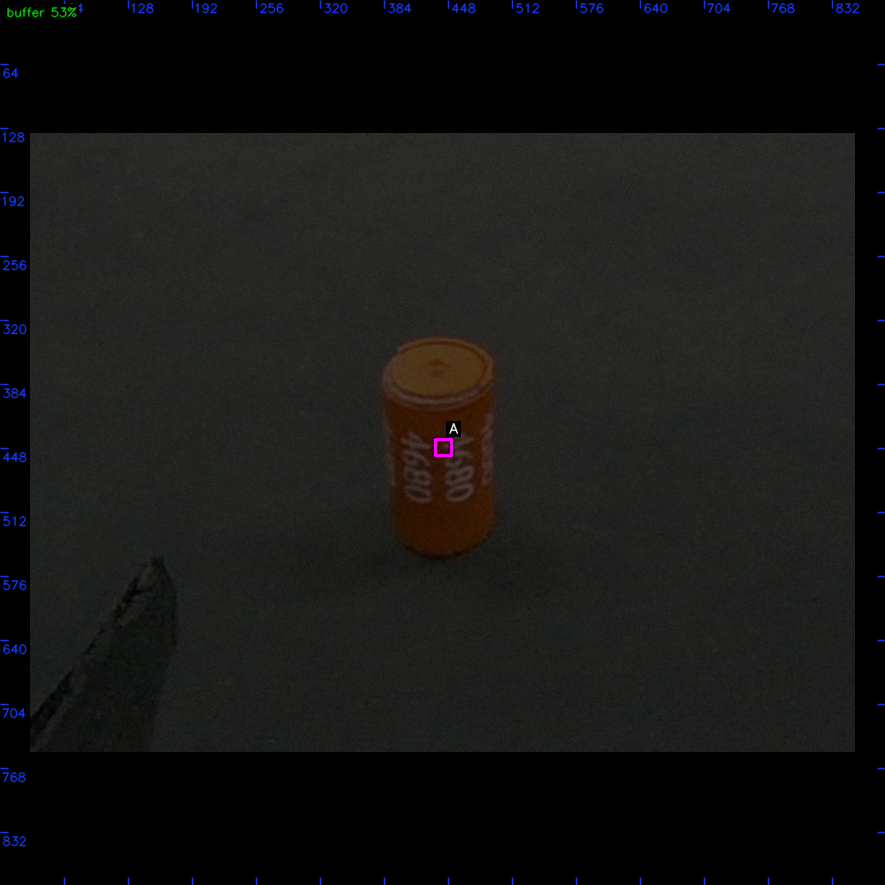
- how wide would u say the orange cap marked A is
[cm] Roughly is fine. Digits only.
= 4
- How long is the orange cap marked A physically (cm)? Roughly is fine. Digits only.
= 9
